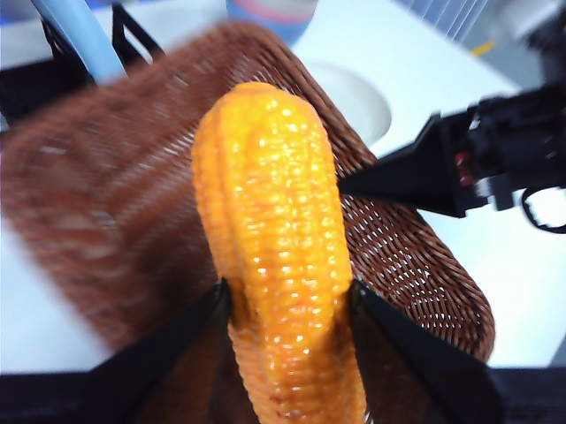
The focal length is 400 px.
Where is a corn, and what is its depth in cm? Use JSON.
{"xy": [274, 238], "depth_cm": 11.7}
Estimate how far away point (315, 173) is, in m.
0.12
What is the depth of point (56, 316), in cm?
36.7
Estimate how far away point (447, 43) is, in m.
0.88
